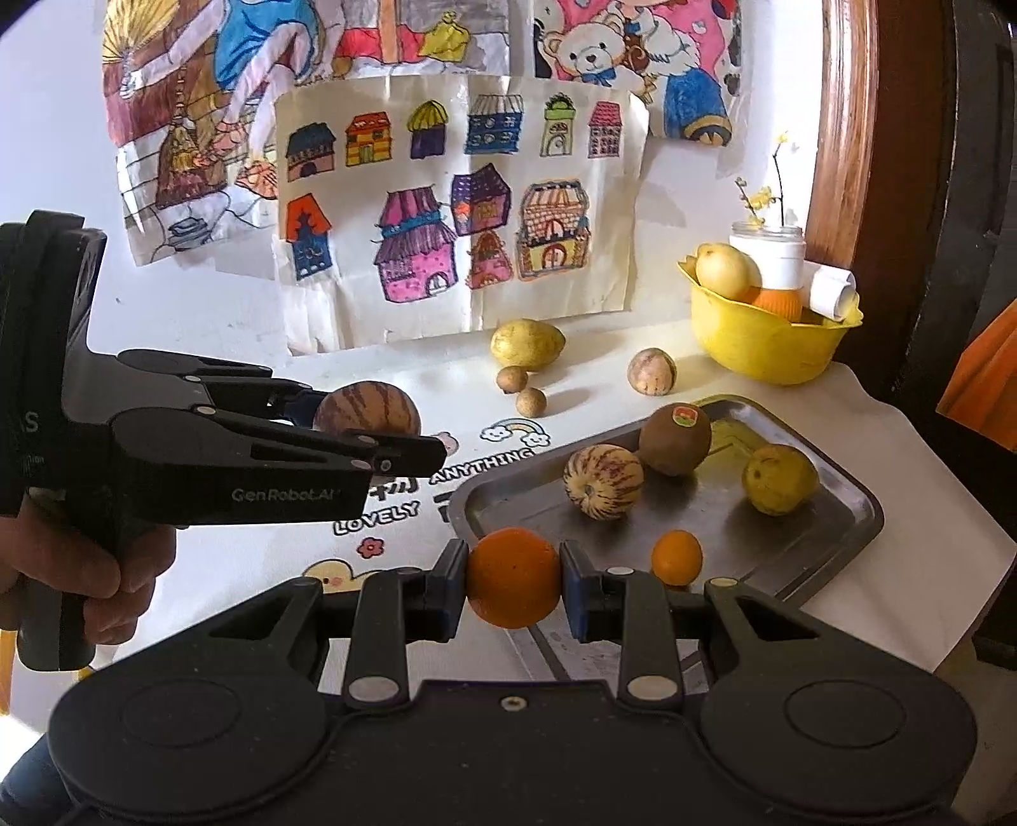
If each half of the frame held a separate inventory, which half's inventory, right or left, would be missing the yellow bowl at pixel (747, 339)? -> left
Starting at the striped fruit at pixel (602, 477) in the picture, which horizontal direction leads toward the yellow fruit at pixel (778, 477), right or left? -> right
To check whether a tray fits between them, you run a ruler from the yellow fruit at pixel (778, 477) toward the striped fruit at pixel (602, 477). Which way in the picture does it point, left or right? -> left
